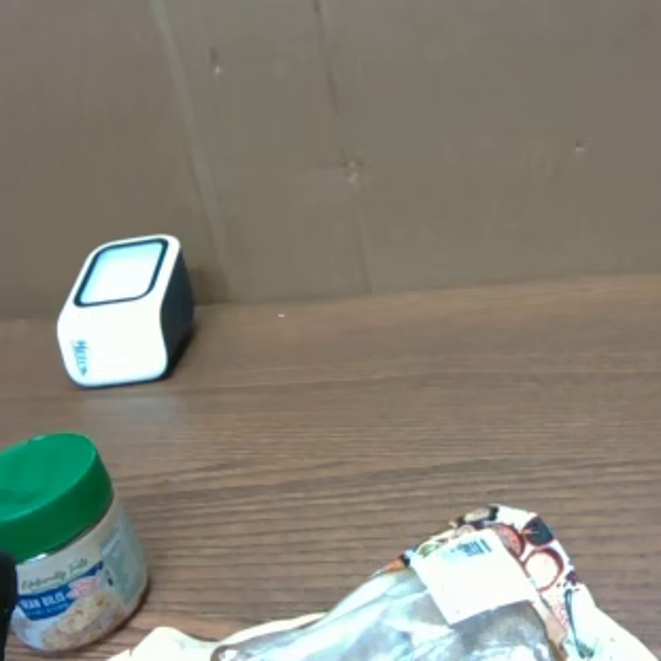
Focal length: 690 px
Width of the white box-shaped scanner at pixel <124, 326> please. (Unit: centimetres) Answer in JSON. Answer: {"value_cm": 11.2}
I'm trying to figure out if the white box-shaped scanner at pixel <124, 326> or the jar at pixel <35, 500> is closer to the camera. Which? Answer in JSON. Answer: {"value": "jar"}
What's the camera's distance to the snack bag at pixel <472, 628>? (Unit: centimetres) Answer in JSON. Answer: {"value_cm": 26.2}
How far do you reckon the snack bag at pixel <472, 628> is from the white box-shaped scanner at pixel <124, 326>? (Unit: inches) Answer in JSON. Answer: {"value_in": 15.2}
